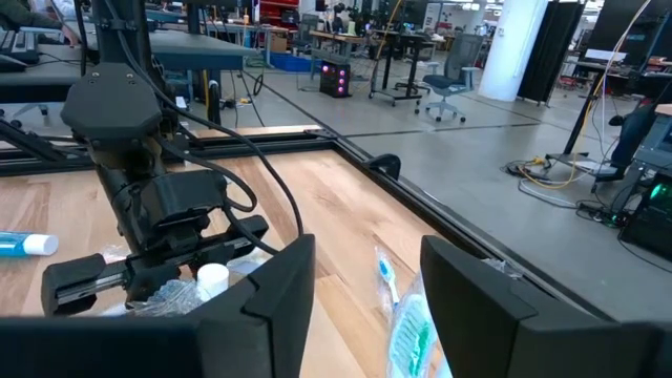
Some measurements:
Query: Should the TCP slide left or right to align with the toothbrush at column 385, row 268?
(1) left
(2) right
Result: (2)
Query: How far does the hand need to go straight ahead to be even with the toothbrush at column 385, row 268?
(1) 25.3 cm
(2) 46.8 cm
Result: (1)
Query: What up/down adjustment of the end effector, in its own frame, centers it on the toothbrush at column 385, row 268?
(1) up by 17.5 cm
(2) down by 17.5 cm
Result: (2)
